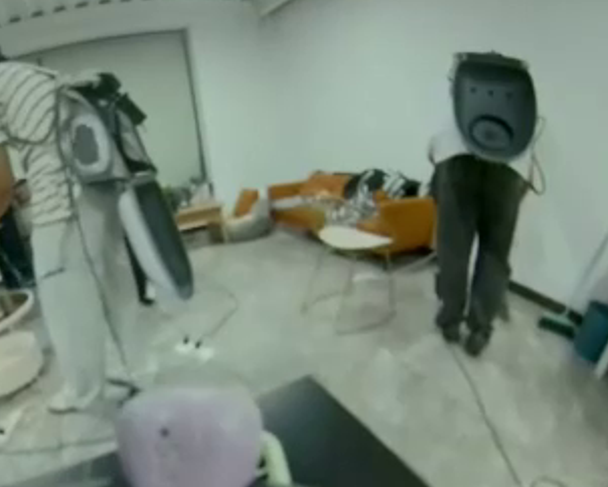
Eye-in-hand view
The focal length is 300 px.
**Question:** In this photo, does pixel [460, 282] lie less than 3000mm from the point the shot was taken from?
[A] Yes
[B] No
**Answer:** A

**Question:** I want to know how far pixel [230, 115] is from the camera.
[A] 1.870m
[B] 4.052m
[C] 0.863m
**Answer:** B

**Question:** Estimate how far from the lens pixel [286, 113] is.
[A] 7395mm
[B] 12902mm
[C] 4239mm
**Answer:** C

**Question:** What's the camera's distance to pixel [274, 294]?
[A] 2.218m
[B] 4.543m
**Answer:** A

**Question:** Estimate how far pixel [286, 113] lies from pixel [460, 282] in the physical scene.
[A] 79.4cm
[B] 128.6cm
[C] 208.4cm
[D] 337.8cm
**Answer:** D

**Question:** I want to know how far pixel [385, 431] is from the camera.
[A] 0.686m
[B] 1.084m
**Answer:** B

